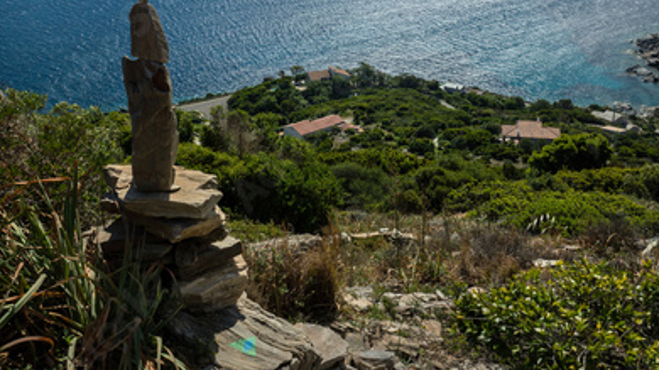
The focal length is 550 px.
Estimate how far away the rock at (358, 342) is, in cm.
572.7
